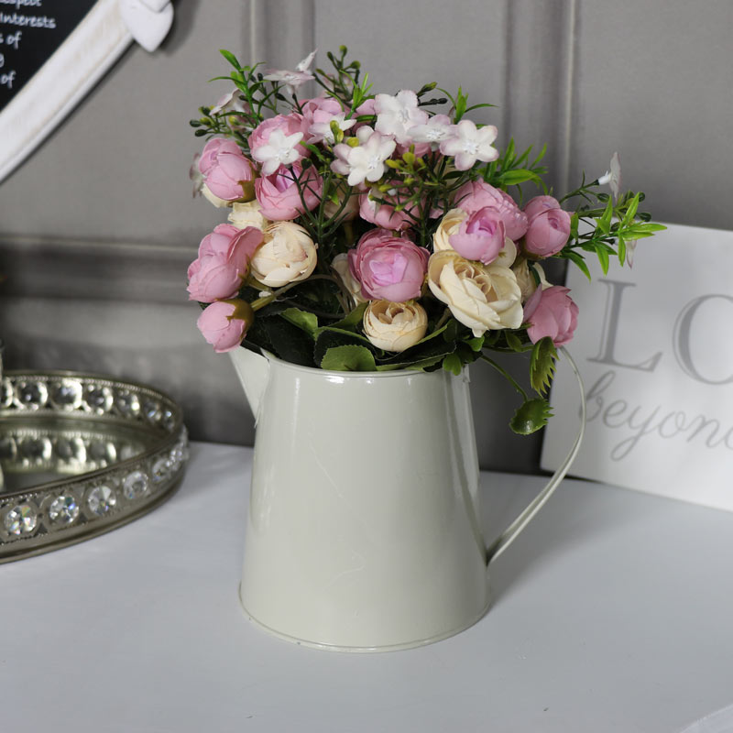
Query: Would the cream metal jug at 366,505 make it through a 12 centimetres-wide passage? (Y/N)
Result: N.
Query: Can you tell how far the jug rim at 344,374 is from the camera? A rough figure will do. Spell it out.
Result: Sixty-six centimetres.
